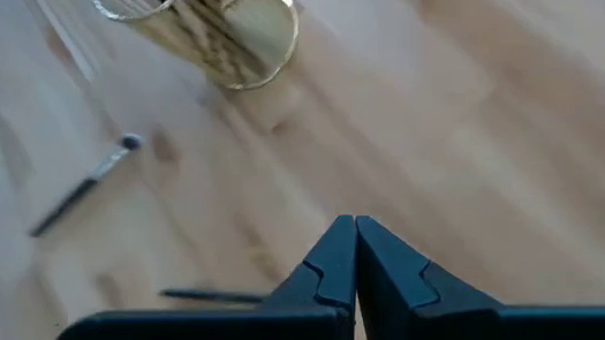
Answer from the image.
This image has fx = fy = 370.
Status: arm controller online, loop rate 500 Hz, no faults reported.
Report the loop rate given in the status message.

500 Hz

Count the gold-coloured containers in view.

There is one gold-coloured container.

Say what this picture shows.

It shows a dark gripper above a wooden surface with a gold-coloured cup of thin sticks and a small brush lying nearby.

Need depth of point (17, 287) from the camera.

Around 13.4 inches.

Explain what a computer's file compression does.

It encodes data more compactly so that a file takes up less storage space.

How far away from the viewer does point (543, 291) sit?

Around 7.3 inches.

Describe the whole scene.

A dark two-fingered gripper reaches in from the bottom of the view over a light wooden surface. A shiny gold-coloured cup holding several thin sticks or brush handles is at the top left, partly cut off by the edge. A small brush with a dark handle lies at the left, and another thin dark object lies near the gripper.

